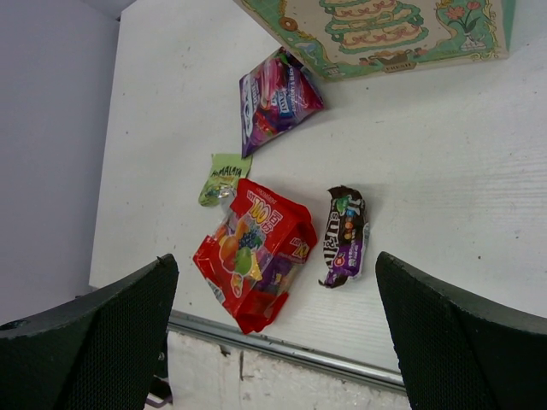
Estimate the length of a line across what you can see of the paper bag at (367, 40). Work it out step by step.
Real size ≈ 22.2 cm
Opposite edges: (278, 40), (509, 40)
Apparent size = 509 - 278 = 231 px
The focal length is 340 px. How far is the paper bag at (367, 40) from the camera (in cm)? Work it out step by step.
Distance = focal length × real size / apparent size = 340 × 22.2 / 231 = 32.7 cm
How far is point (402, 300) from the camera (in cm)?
11.6
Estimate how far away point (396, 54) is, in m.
0.351
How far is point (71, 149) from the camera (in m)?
0.809
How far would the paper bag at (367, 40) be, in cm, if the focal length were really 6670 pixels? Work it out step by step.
Distance = focal length × real size / apparent size = 6670 × 22.2 / 231 = 641.0 cm
